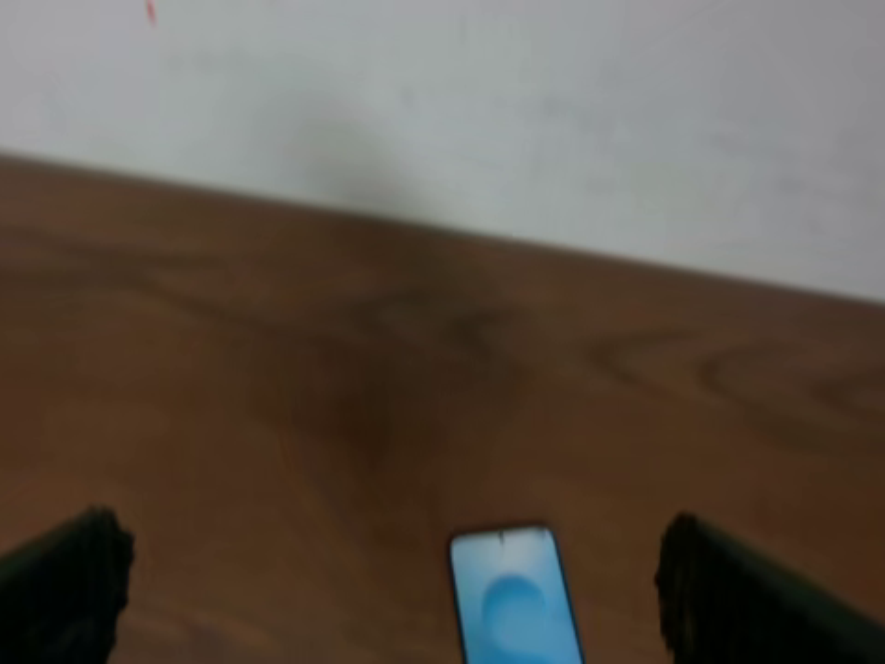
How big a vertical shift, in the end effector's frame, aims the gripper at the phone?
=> 261 mm down.
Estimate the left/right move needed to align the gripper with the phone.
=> For the phone: 75 mm to the right.
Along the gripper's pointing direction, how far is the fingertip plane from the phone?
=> Approx. 195 mm.
